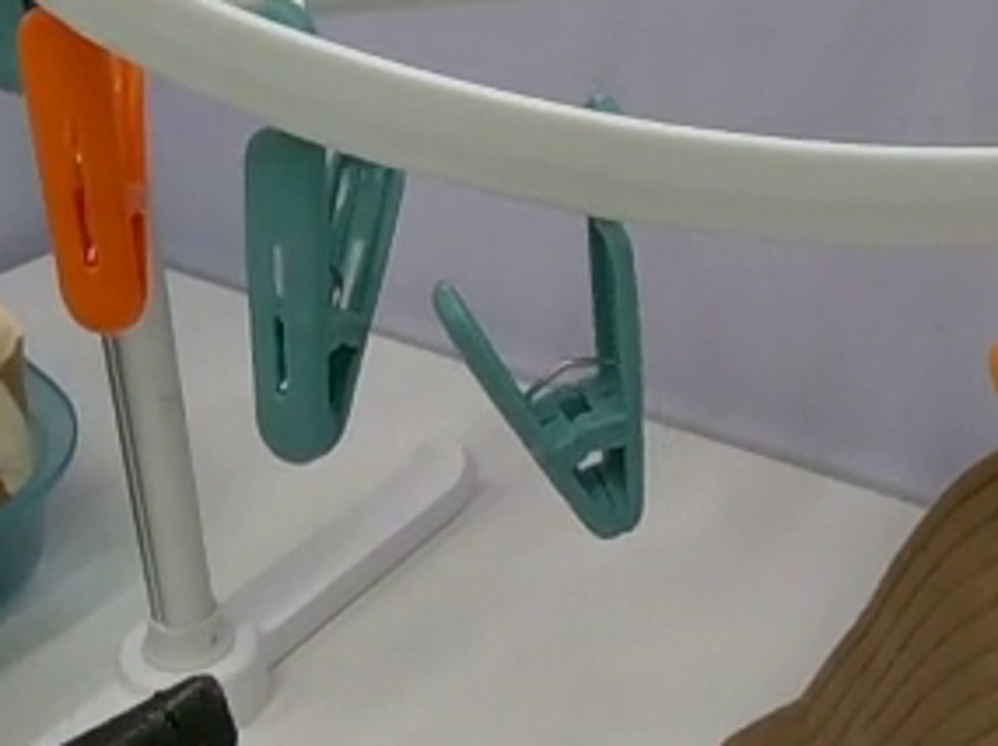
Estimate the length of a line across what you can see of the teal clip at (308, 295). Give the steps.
Real span ≈ 2.2 cm
Edges: (250, 295), (376, 295)
Apparent span = 376 − 250 = 126 px
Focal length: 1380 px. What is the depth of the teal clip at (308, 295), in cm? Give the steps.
Distance from the camera = focal length × real span / apparent span = 1380 × 2.2 / 126 = 24.1 cm
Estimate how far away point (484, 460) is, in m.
0.722
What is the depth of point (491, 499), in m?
0.691
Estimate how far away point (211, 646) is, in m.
0.538
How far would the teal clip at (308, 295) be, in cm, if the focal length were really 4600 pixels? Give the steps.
Distance from the camera = focal length × real span / apparent span = 4600 × 2.2 / 126 = 80.3 cm
